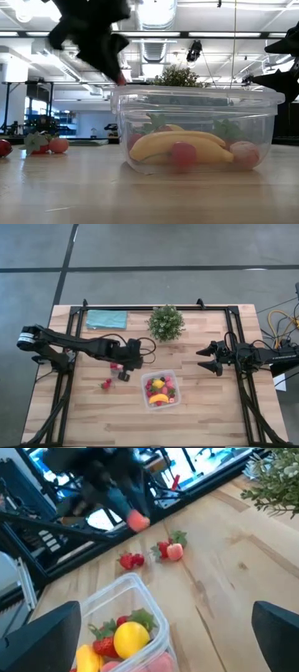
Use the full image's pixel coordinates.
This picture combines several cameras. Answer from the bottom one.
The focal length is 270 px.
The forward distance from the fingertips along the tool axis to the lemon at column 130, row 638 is 0.171 m.
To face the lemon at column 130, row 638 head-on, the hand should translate 0.033 m to the left and 0.134 m down.
